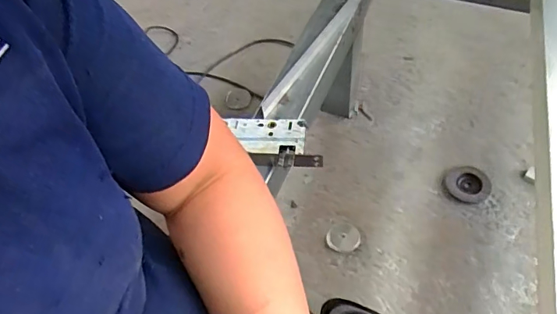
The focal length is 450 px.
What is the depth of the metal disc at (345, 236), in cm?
98.4
